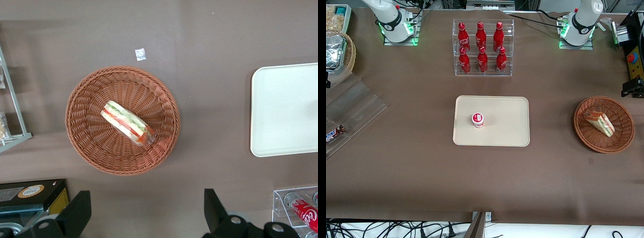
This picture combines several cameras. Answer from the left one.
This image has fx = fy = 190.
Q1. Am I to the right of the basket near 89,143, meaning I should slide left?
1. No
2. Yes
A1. 2

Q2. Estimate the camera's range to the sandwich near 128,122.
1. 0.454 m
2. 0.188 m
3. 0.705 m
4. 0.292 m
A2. 1

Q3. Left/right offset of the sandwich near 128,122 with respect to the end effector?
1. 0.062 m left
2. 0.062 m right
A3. 1

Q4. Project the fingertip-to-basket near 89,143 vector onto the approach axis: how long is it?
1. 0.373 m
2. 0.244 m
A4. 1

